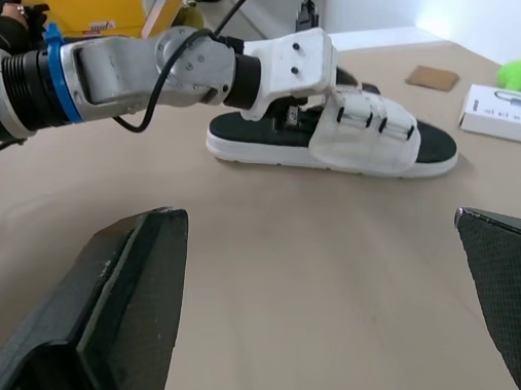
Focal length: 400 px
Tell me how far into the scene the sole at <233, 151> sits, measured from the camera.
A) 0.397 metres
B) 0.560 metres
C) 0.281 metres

A)

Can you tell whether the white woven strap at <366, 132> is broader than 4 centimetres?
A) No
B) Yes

B)

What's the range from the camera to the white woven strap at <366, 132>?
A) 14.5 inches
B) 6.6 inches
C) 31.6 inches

A)

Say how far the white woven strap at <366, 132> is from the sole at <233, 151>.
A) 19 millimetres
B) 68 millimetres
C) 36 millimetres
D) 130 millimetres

D)

